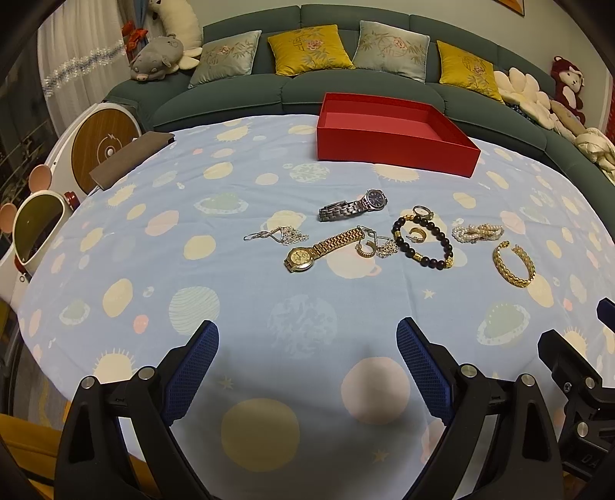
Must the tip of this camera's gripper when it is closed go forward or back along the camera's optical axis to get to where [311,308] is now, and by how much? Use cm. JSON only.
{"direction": "forward", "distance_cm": 4.5}

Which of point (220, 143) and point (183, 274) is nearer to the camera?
point (183, 274)

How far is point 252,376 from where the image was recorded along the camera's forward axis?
0.14 m

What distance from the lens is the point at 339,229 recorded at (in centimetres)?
22.7

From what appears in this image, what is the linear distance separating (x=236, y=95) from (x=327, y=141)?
33.59 inches

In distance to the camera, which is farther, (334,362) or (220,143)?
(220,143)

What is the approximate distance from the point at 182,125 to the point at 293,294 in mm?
1161

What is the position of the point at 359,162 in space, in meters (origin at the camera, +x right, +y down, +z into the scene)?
(0.069, -0.132, 0.305)

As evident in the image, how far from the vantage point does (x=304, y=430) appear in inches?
4.72

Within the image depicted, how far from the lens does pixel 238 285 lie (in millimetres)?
191

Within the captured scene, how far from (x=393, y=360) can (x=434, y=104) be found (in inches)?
41.27

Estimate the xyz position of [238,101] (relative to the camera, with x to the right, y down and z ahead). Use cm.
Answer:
(-30.2, -67.9, 83.6)

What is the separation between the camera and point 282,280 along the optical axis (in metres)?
0.19

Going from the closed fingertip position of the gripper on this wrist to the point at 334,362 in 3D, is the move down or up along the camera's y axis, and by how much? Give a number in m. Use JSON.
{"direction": "down", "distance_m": 0.035}

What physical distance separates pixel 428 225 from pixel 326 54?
1247 mm

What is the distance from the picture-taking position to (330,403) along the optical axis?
0.13m

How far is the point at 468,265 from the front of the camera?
0.19 meters

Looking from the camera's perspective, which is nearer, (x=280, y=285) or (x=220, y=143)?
(x=280, y=285)

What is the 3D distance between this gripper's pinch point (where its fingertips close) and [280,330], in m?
0.04

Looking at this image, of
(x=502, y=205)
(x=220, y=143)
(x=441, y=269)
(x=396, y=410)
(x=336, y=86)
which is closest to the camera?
(x=396, y=410)

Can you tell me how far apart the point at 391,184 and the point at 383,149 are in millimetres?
55

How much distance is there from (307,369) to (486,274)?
18.4cm

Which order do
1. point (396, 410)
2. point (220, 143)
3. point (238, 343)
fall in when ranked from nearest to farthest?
point (396, 410), point (238, 343), point (220, 143)

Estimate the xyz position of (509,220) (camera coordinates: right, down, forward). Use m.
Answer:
(0.266, -0.051, 0.229)

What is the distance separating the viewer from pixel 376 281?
0.19 m

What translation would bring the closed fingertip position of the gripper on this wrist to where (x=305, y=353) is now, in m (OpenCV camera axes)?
(-0.002, 0.030, 0.023)

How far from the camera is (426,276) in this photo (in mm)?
187
